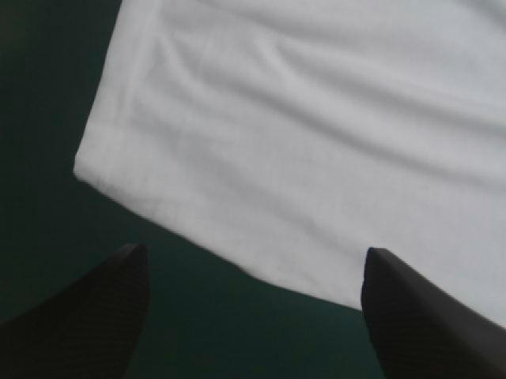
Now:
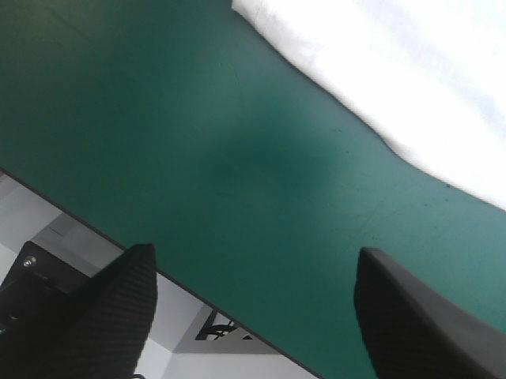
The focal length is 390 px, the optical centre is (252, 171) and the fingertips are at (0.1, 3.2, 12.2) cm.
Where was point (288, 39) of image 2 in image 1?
[129, 199]
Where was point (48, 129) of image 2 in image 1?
out of view
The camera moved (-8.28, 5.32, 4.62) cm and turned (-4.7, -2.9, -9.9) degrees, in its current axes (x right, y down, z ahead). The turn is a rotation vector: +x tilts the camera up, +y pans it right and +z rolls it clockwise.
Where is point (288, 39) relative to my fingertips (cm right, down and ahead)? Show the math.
Match in image 1: (129, 199)
Lens distortion: small
Without the rotation = (129, 199) rotated by (4.7, 2.9, 9.9) degrees = (150, 147)
Shift in x = 150 − 288 = -138 px
Pixels from centre = 150 − 252 = -102 px
Depth = (focal length × move right − pixels from centre × move ahead) ÷ shift = (390 × (-8.28) − (-102) × 4.62) ÷ (-138) = (-3229.2 − (-471.24)) ÷ (-138) = -2757.96 ÷ (-138) = 20.0 cm
Right of the camera = (x − centre x) × depth ÷ focal length = (288 − 252) × 20.0 ÷ 390 = 1.8 cm
Down from the camera = (y − centre y) × depth ÷ focal length = (39 − 171) × 20.0 ÷ 390 = -6.8 cm
From the fingertips = (right, down, depth) − fingertips = (1.8, -6.8, 20.0) − (0.1, 3.2, 12.2) = (1.7, -10.0, 7.8) cm
Between the fingers? no
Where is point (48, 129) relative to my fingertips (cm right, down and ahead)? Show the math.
Match in image 1: out of view, so can't triangulate
Estimated depth ≈ 22.5 cm
Right of the camera ≈ -11.6 cm
Down from the camera ≈ -2.4 cm
From the fingertips = (right, down, depth) − fingertips = (-11.6, -2.4, 22.5) − (0.1, 3.2, 12.2) = (-11.7, -5.6, 10.3) cm
Between the fingers? no
